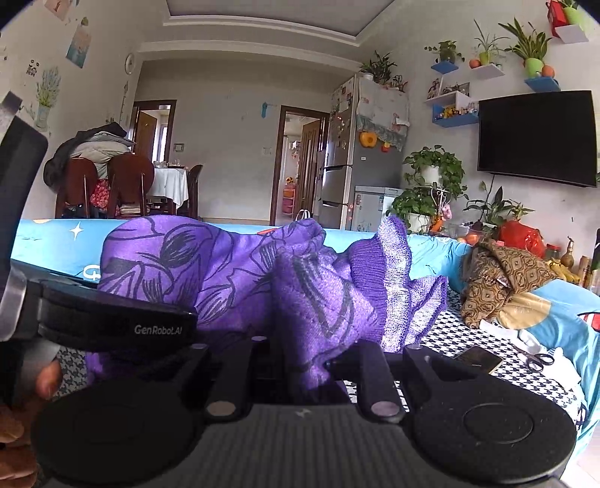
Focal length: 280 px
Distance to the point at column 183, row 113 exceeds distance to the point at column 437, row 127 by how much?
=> 177 cm
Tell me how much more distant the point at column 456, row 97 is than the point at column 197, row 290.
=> 135 cm
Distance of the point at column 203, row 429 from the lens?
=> 5 cm
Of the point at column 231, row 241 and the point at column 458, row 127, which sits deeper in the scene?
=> the point at column 458, row 127
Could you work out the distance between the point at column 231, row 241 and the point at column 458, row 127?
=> 220 cm
